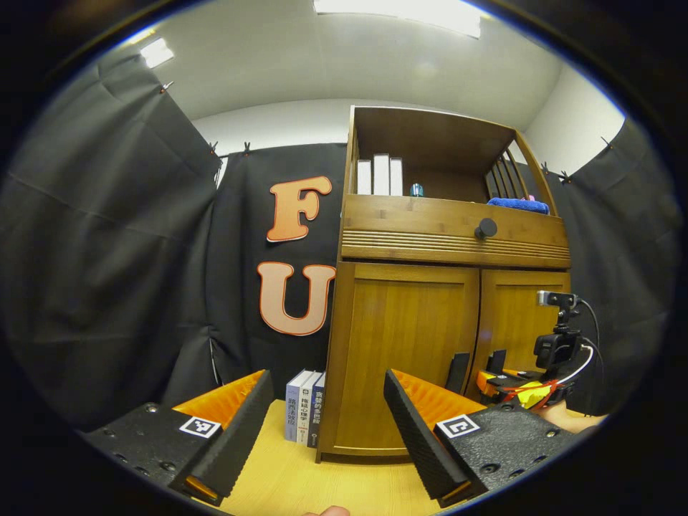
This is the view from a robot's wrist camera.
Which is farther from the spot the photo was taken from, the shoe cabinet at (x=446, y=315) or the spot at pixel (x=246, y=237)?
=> the spot at pixel (x=246, y=237)
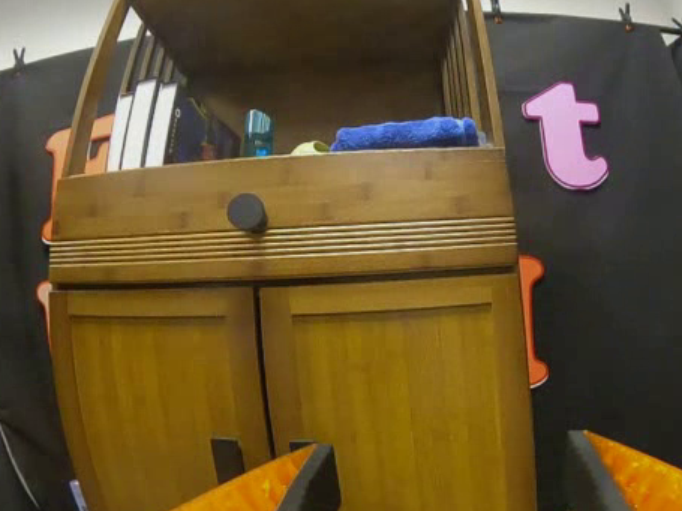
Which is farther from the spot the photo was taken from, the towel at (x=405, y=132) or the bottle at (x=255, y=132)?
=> the bottle
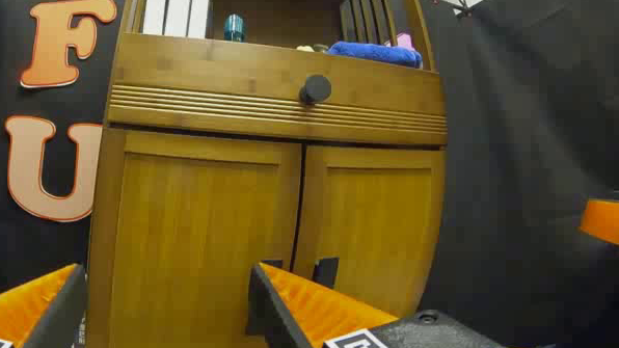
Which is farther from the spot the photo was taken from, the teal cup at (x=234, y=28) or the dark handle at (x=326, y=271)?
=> the teal cup
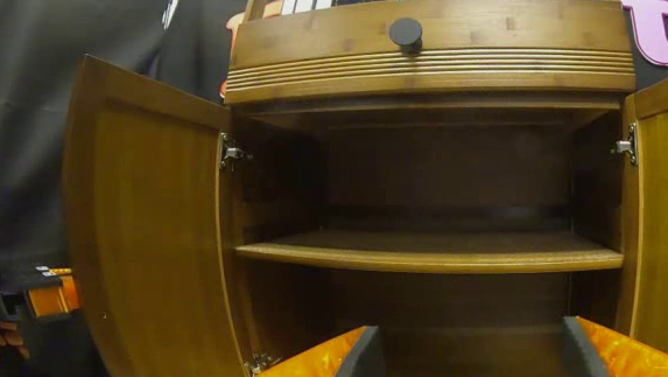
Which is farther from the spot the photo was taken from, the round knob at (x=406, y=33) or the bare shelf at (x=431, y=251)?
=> the bare shelf
